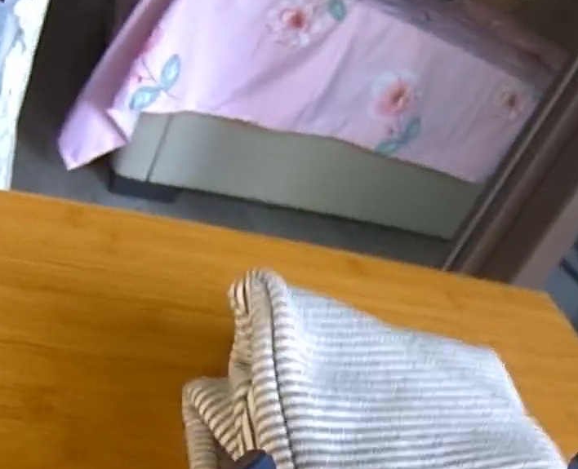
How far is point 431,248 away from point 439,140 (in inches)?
13.79

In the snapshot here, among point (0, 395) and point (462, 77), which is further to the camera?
point (462, 77)

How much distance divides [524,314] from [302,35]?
2.744 ft

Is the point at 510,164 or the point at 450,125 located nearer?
the point at 510,164

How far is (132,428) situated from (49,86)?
1551 millimetres

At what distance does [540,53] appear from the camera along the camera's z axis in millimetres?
2133

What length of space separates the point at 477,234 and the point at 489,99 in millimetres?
640

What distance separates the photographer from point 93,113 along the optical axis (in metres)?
1.17

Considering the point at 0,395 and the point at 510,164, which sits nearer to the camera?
the point at 0,395

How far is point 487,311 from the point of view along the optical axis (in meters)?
0.47

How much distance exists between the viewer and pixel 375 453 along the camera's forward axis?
0.17 meters

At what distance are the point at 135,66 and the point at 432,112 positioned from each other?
0.68 metres

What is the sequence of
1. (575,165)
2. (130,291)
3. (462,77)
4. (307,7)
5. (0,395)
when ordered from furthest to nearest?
1. (462,77)
2. (307,7)
3. (575,165)
4. (130,291)
5. (0,395)

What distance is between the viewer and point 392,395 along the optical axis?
194 mm

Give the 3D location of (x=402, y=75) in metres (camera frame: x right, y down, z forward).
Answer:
(0.233, -0.349, 1.284)

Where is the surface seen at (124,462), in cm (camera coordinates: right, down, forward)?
(-7.2, 9.1, 23.5)

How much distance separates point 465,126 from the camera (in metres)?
1.41

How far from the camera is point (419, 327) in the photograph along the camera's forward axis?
40.5cm

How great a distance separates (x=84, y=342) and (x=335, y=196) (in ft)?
3.98

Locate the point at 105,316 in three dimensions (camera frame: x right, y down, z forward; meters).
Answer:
(-0.095, 0.039, 0.302)

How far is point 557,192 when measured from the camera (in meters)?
0.79

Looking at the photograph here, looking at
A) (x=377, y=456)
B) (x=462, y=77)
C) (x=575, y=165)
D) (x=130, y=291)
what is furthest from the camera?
(x=462, y=77)

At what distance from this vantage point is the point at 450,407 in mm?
200
